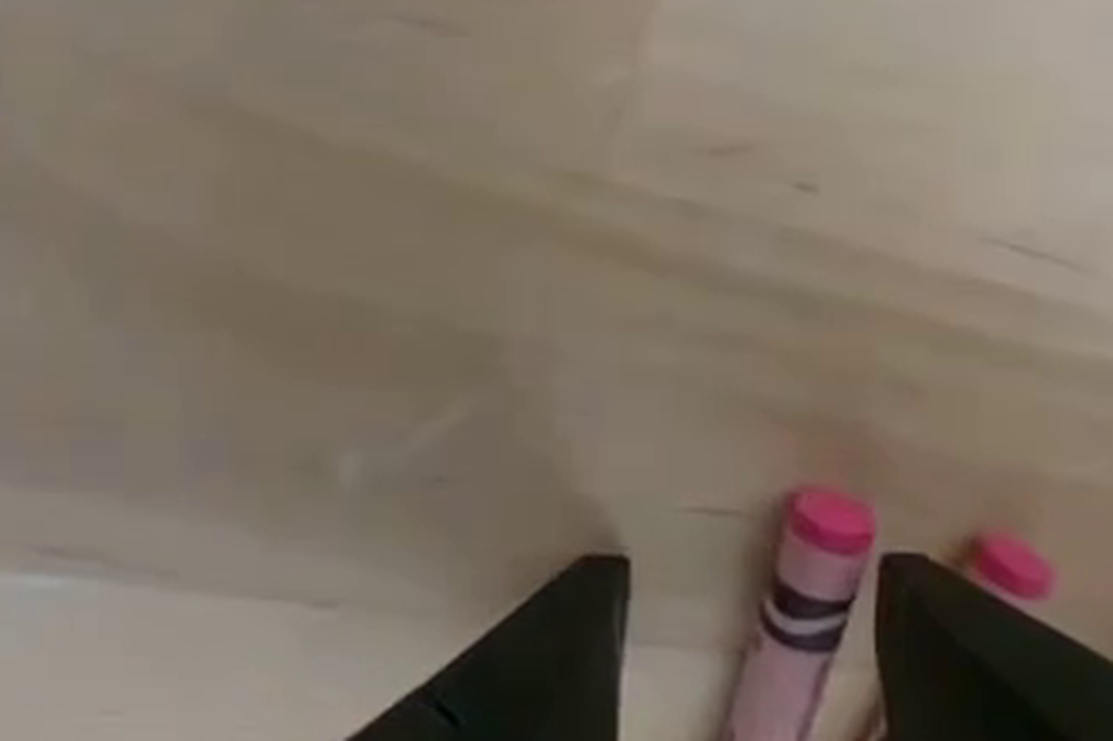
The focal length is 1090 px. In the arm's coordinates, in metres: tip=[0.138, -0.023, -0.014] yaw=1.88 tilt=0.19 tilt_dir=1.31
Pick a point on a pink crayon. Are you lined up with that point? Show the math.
Pink crayon: pixel (769, 719)
Spot straight below the gripper: (759, 592)
Error right in the picture ≈ 0.001 m
Error up in the picture ≈ -0.015 m
Picture right, in the arm's axes = (cos(yaw), sin(yaw)) = (cos(1.88), sin(1.88)) = (-0.304, 0.953)
Picture up, in the arm's axes = (-sin(yaw), cos(yaw)) = (-0.953, -0.304)
Move = error right * picture right + error up * picture up = 0.001 * (-0.304, 0.953) + (-0.015) * (-0.953, -0.304) = (0.014, 0.006) m
New position = tip + move = (0.138, -0.023) + (0.014, 0.006) = (0.152, -0.017) m
Distance to move = sqrt(0.014^2 + 0.006^2) = 0.015 m
Lined up (within 0.02 m)? 0.015 < 0.02, so yes
